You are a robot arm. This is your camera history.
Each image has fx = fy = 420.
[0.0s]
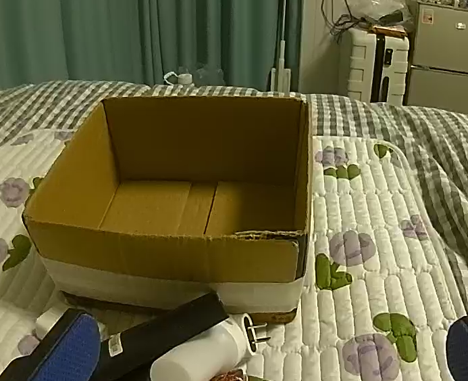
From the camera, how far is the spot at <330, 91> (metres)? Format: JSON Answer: {"estimate_m": 2.243}
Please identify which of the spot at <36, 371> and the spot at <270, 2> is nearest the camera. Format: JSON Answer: {"estimate": "spot at <36, 371>"}
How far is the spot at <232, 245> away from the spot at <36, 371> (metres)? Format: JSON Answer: {"estimate_m": 0.202}
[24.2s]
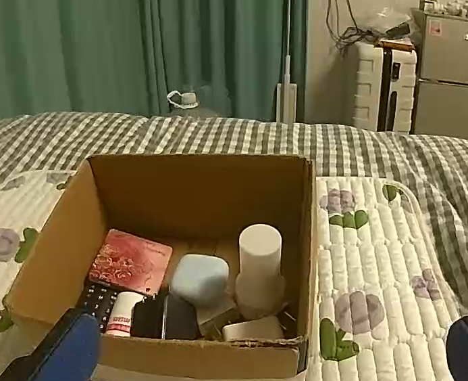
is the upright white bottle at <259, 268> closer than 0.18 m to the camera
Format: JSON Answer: {"estimate": false}
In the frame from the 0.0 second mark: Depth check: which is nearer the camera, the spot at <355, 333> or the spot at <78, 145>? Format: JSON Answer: {"estimate": "spot at <355, 333>"}
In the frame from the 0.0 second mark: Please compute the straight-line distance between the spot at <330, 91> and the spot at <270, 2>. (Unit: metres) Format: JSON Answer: {"estimate_m": 0.605}
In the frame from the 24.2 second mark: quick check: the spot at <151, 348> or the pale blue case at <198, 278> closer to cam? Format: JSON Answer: {"estimate": "spot at <151, 348>"}
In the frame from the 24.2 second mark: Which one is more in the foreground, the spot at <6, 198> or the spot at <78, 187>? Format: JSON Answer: {"estimate": "spot at <78, 187>"}
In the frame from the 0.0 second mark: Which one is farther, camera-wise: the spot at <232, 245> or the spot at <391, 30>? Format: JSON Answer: {"estimate": "spot at <391, 30>"}
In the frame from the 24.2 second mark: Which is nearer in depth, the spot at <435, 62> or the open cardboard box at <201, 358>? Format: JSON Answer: {"estimate": "open cardboard box at <201, 358>"}
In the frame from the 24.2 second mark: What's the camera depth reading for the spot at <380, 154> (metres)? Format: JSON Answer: {"estimate_m": 0.544}
